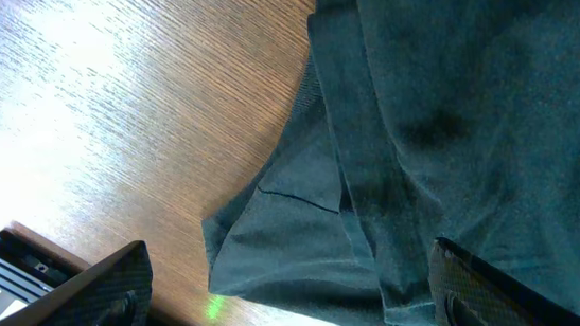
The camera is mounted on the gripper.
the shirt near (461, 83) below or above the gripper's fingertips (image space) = Above
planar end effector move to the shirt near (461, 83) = Right 7.0 centimetres; up 3.0 centimetres
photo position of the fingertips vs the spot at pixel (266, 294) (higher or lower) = Higher
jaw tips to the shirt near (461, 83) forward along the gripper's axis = 6.6 centimetres
